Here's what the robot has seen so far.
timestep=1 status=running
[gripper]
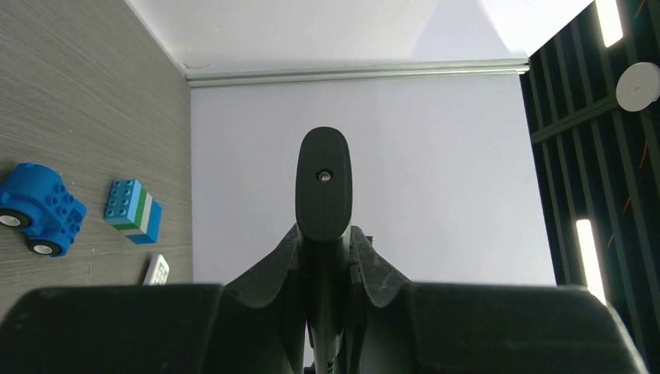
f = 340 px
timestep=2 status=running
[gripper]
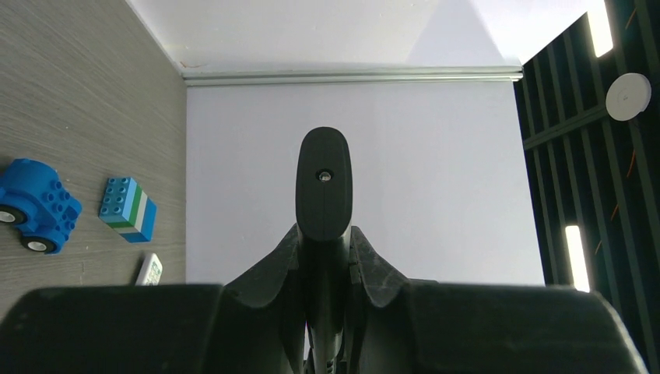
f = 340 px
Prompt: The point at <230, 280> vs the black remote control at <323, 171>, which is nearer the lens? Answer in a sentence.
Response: The nearer one is the black remote control at <323, 171>.

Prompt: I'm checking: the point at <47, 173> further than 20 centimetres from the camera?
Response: Yes.

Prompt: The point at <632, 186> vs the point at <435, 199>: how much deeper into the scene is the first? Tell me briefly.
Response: Looks like 92.6 centimetres.

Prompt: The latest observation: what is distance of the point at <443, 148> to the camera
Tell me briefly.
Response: Roughly 92.8 centimetres from the viewpoint.

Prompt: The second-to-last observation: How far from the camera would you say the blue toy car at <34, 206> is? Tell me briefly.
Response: About 31.1 centimetres from the camera.

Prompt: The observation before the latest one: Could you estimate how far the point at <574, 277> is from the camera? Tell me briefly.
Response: Approximately 226.4 centimetres.

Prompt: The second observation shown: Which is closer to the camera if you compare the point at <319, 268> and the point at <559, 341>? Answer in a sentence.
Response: The point at <559, 341> sits closer.

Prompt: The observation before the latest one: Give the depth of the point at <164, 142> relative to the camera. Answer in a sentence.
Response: It's 68.7 centimetres away.

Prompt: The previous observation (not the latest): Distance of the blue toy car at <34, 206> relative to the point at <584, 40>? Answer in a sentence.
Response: They're about 274.8 centimetres apart.

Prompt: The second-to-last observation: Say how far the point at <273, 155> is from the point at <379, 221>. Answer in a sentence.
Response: It's about 32.6 centimetres.

